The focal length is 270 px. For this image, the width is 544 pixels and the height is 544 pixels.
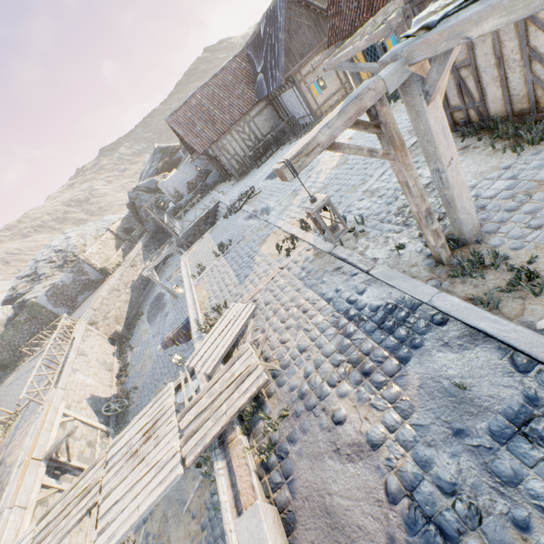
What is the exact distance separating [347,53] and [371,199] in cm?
424

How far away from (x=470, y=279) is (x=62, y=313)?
1326 inches

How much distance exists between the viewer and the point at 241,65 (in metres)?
19.5

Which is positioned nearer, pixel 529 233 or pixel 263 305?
pixel 529 233

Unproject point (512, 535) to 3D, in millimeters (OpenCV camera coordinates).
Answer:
(2023, 2208, 2283)

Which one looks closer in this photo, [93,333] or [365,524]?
[365,524]

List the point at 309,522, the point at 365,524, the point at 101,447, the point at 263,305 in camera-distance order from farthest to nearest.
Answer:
the point at 101,447
the point at 263,305
the point at 309,522
the point at 365,524

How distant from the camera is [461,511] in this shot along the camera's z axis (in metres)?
2.55

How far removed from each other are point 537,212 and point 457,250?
113cm

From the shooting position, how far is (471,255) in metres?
4.03

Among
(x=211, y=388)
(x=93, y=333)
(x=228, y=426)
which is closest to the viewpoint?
(x=228, y=426)

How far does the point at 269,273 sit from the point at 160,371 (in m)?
10.8

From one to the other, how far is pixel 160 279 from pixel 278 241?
2253 centimetres

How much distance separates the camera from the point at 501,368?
10.1 ft

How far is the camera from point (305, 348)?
507 cm

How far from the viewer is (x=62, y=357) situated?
16.7m

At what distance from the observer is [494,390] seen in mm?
2988

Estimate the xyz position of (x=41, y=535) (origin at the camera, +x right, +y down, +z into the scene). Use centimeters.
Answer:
(-494, 563, 582)

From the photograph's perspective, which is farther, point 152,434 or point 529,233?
point 152,434

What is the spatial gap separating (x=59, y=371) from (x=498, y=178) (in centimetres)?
1948

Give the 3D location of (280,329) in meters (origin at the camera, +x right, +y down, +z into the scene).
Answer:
(0.19, 1.24, 5.88)

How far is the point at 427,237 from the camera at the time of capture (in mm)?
4223

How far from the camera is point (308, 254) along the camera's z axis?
7230 mm
